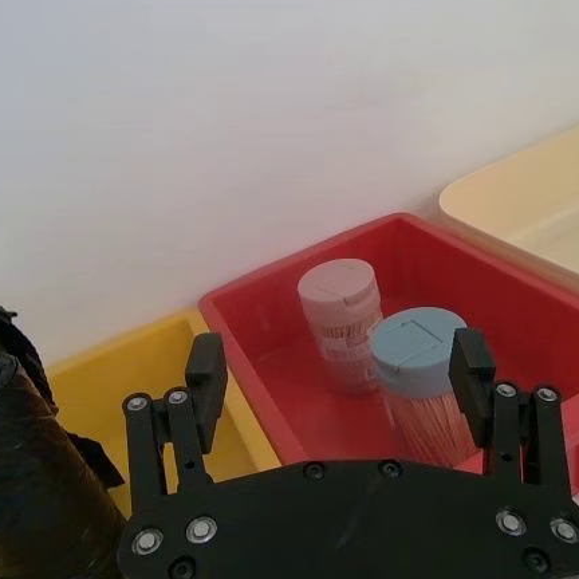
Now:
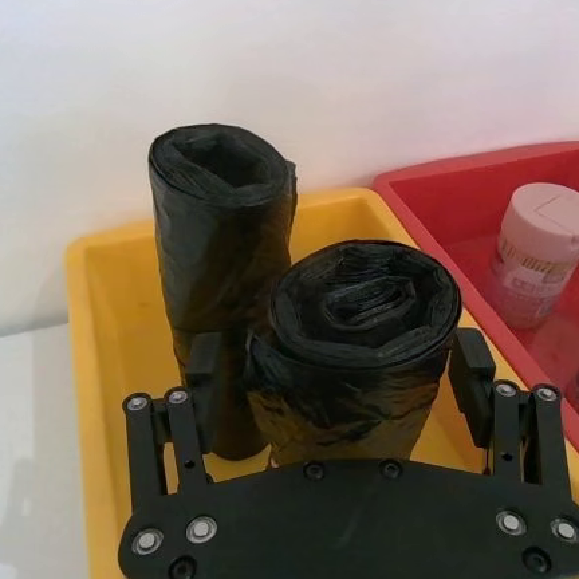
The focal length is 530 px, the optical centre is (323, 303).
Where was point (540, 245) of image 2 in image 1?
[327, 315]
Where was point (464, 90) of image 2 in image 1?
[251, 206]
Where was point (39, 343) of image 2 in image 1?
out of view
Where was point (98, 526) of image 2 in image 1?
out of view
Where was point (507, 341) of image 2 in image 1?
[266, 408]
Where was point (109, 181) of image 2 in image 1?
out of view
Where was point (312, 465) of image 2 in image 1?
on the gripper
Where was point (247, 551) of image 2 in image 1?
on the gripper
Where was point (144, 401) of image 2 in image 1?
on the gripper
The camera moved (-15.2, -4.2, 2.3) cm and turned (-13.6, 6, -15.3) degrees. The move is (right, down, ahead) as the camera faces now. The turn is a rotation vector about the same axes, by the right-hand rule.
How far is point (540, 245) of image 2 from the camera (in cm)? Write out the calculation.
Same point in image 1: (327, 315)
Lens distortion: small
Corrected for the turn = (327, 315) rotated by (13.6, -6, 15.3) degrees = (285, 182)
Shift in x = 285 - 540 = -255 px
Pixels from centre = 285 - 323 = -38 px
Depth = (focal length * move right - pixels from centre * move ahead) / shift = (530 * (-15.2) - (-38) * 2.3) / (-255) = (-8056 - (-87.4)) / (-255) = -7968.6 / (-255) = 31.2 cm
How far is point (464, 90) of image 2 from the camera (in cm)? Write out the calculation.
Same point in image 1: (251, 206)
Lens distortion: small
Corrected for the turn = (251, 206) rotated by (13.6, -6, 15.3) degrees = (235, 40)
Shift in x = 235 - 464 = -229 px
Pixels from centre = 235 - 323 = -88 px
Depth = (focal length * move right - pixels from centre * move ahead) / shift = (530 * (-15.2) - (-88) * 2.3) / (-229) = (-8056 - (-202.4)) / (-229) = -7853.6 / (-229) = 34.3 cm
